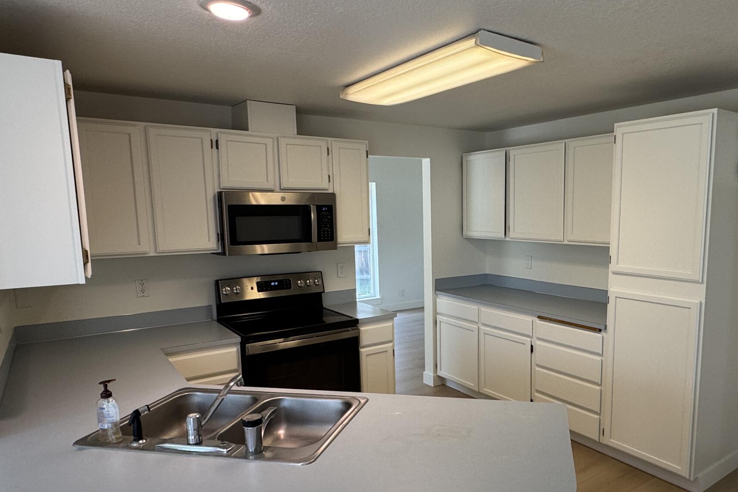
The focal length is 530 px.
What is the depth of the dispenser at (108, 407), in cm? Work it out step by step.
Edge pixels: (109, 380), (108, 442)
Real span ≈ 20.6 cm
Span in pixels = √((109 − 108)² + (442 − 380)²) = 62 px
Distance from the camera = focal length × real span ÷ span in pixels = 530 × 20.6 ÷ 62 = 176.1 cm
